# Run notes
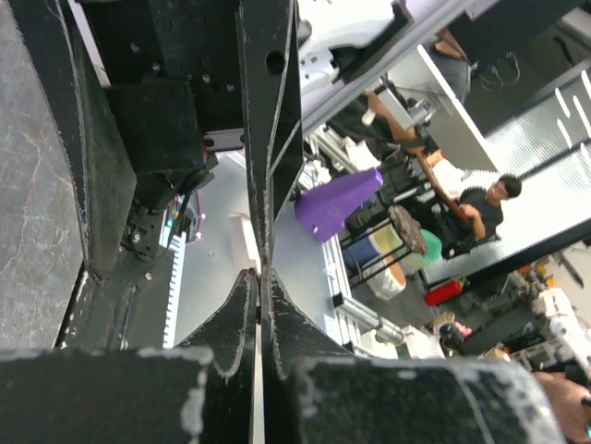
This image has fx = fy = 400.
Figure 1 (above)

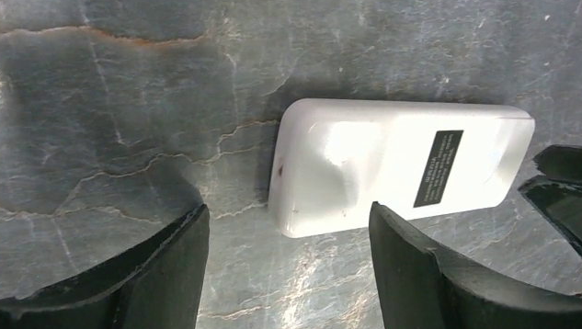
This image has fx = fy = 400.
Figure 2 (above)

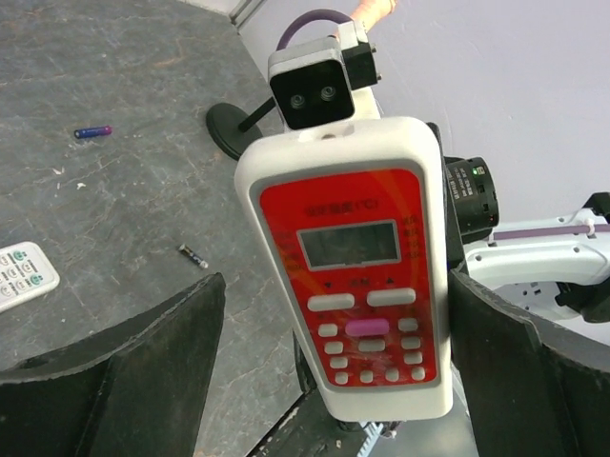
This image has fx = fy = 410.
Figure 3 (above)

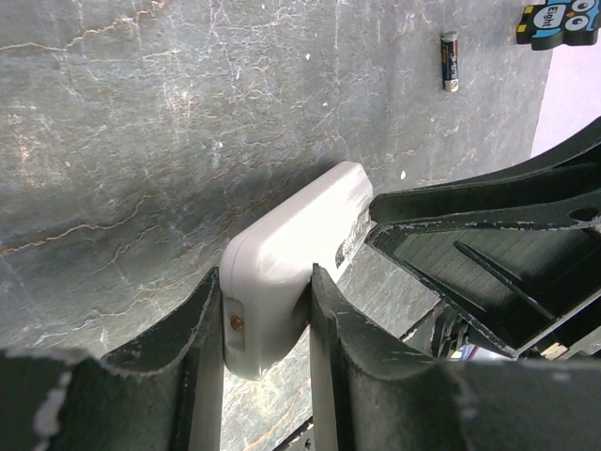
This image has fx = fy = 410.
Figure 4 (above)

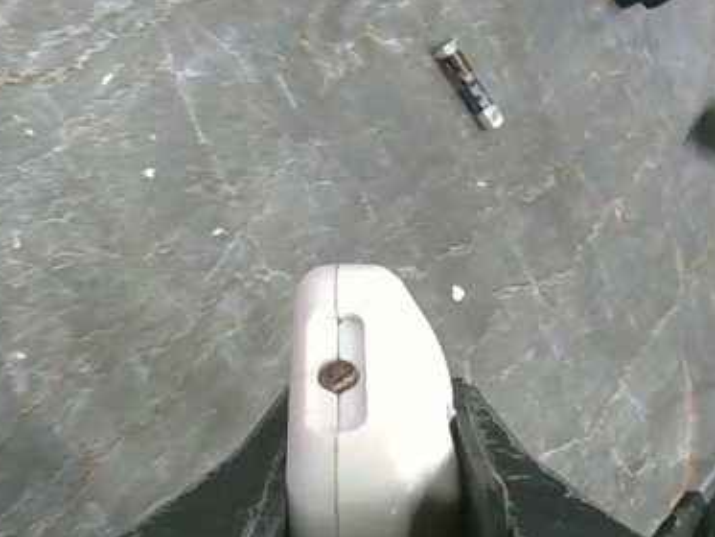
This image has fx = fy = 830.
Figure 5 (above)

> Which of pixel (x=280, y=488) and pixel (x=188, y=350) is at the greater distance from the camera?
pixel (x=188, y=350)
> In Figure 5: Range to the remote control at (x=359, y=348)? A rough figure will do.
0.1 m
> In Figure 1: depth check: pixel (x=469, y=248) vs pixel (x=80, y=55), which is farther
pixel (x=469, y=248)
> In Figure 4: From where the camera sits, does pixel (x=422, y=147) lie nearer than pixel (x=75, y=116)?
no
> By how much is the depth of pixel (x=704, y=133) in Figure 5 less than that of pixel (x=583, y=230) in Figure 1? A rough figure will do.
3.3 m
